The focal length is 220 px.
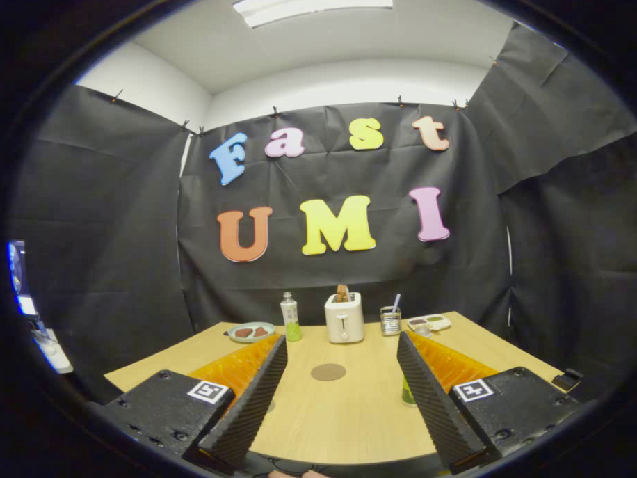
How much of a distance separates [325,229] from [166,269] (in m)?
0.895

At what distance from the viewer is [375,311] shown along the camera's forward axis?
95.7 cm

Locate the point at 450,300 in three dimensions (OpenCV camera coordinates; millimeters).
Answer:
(624, 341, 901)

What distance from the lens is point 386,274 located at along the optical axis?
97.2cm

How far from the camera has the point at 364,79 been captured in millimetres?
1230

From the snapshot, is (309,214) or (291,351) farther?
(309,214)

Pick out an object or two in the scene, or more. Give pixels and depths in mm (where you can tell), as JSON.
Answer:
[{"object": "flat coaster", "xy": [328, 371], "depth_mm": 507}, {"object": "bottle", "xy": [290, 316], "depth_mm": 774}, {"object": "cup", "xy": [407, 392]}, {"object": "toaster", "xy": [345, 318], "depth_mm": 709}]

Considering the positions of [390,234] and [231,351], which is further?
[390,234]

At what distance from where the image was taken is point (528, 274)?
0.690 m

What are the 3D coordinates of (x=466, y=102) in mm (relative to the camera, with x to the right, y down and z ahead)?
(963, -1105, 987)

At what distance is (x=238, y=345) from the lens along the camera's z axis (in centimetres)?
67.8

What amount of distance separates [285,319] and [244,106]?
174.2 centimetres

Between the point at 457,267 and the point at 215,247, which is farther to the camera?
the point at 215,247

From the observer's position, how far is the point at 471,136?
3.140 feet

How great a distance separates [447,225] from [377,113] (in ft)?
2.829

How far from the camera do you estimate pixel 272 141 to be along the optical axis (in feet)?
3.820

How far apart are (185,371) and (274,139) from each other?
1.307 metres

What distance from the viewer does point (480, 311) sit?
0.847 m
